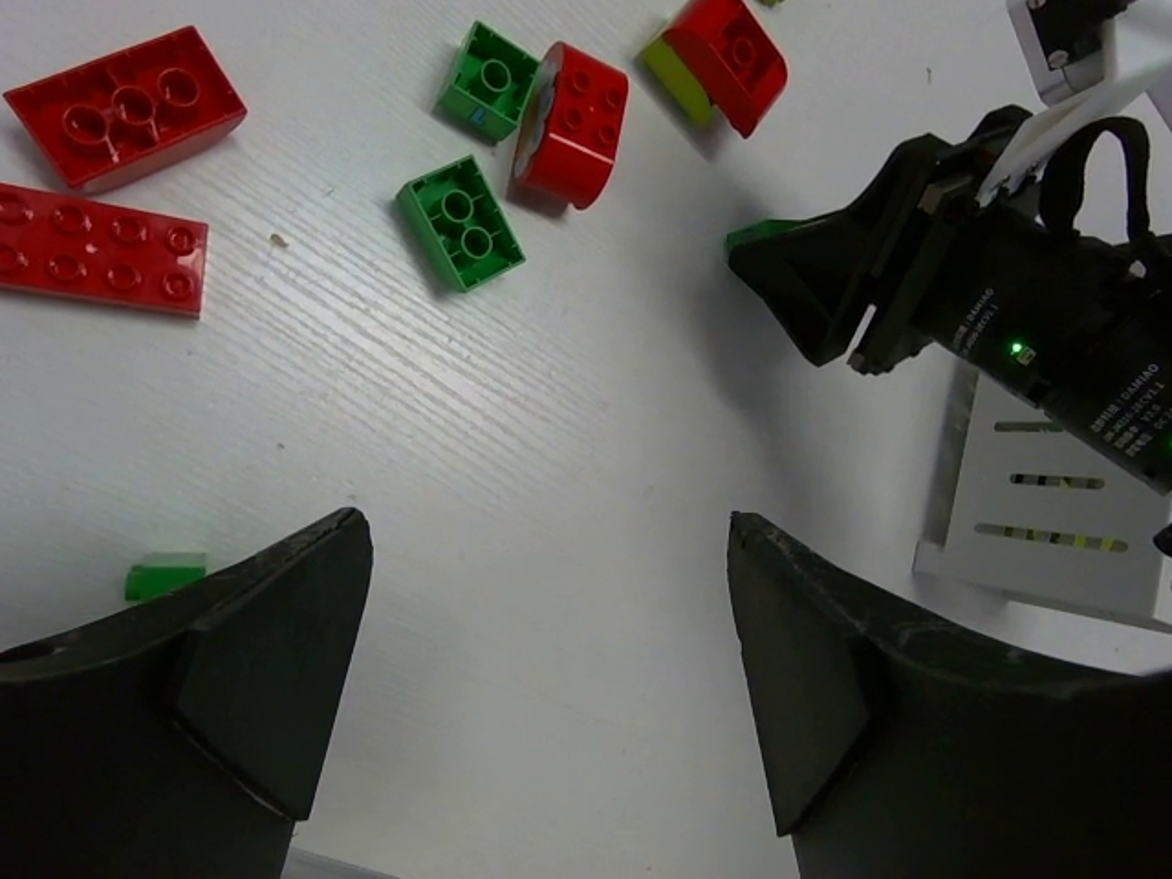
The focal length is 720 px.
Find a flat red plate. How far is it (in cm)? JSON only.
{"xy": [92, 249], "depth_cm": 23.5}
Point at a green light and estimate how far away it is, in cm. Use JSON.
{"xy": [1013, 348], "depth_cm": 26.6}
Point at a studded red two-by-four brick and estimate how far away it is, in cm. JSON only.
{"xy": [127, 108], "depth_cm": 23.8}
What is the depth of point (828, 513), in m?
0.414
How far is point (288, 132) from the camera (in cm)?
27.9
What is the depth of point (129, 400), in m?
0.257
